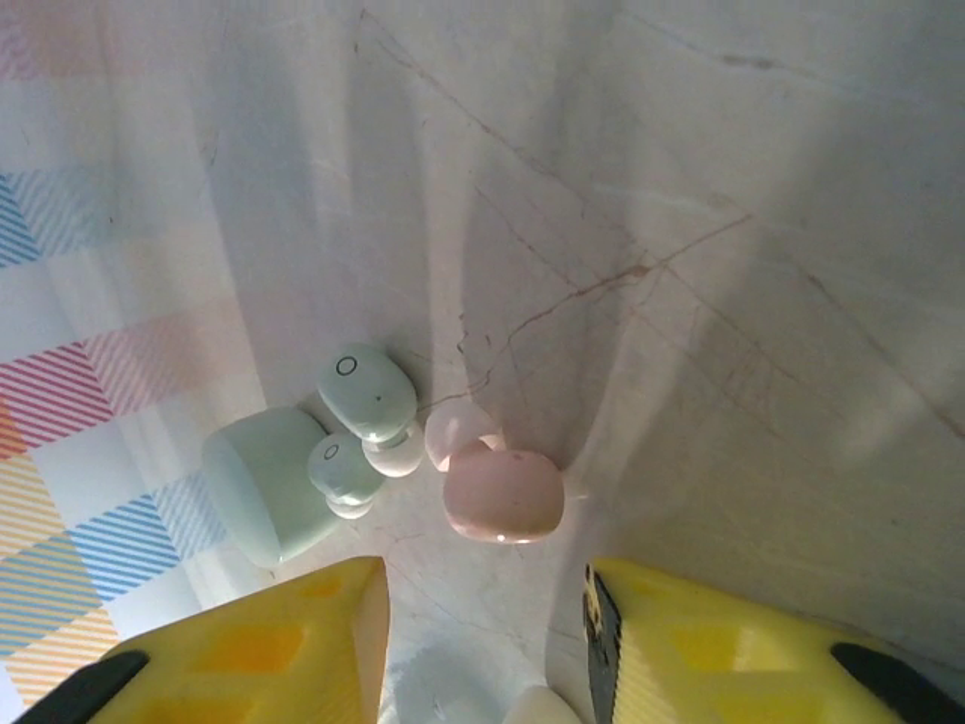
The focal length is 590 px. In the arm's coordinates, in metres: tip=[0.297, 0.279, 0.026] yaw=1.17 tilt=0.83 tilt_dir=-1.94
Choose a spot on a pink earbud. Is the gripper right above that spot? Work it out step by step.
Pink earbud: pixel (502, 493)
Where the gripper would land: (548, 540)
Gap right in the picture ≈ 0.000 m
Gap up in the picture ≈ 0.016 m
Picture right, in the arm's axes = (cos(yaw), sin(yaw)) = (cos(1.17), sin(1.17)) = (0.390, 0.921)
Picture up, in the arm's axes = (-sin(yaw), cos(yaw)) = (-0.921, 0.390)
Move = gap right × picture right + gap up × picture up = 0.000 × (0.390, 0.921) + 0.016 × (-0.921, 0.390) = (-0.015, 0.006) m
Target = tip + move = (0.297, 0.279) + (-0.015, 0.006) = (0.282, 0.285) m
Length of the move = √((-0.015)² + 0.006²) = 0.016 m
Lined up (within 0.02 m)? 0.016 < 0.02, so yes
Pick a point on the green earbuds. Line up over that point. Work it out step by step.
Green earbuds: pixel (367, 392)
Where the gripper would land: (548, 540)
Gap right in the picture ≈ -0.035 m
Gap up in the picture ≈ 0.019 m
Picture right, in the arm's axes = (cos(yaw), sin(yaw)) = (cos(1.17), sin(1.17)) = (0.390, 0.921)
Picture up, in the arm's axes = (-sin(yaw), cos(yaw)) = (-0.921, 0.390)
Move = gap right × picture right + gap up × picture up = -0.035 × (0.390, 0.921) + 0.019 × (-0.921, 0.390) = (-0.031, -0.025) m
Target = tip + move = (0.297, 0.279) + (-0.031, -0.025) = (0.266, 0.254) m
Length of the move = √((-0.031)² + (-0.025)²) = 0.040 m
Lined up before moving (within 0.02 m)? 0.040 ≥ 0.02, so no
